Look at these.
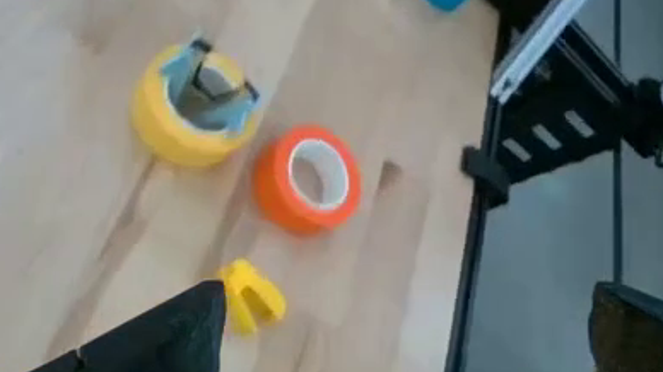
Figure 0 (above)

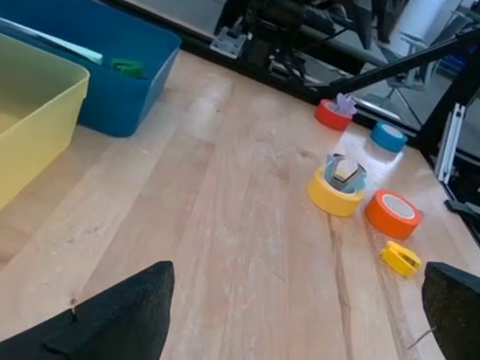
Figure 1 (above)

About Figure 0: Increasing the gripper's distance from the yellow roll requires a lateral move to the right.
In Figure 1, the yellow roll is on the right.
